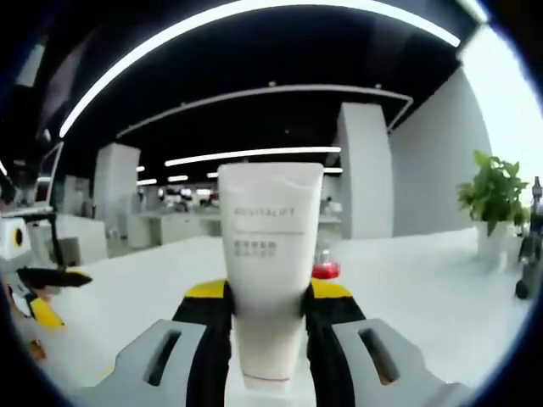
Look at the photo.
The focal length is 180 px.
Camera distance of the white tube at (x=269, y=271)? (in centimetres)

8.8

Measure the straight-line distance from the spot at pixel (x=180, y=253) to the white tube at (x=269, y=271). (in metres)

0.699

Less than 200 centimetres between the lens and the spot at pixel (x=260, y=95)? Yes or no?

No.

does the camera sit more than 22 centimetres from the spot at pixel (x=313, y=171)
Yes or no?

No.

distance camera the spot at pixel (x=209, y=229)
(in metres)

2.960

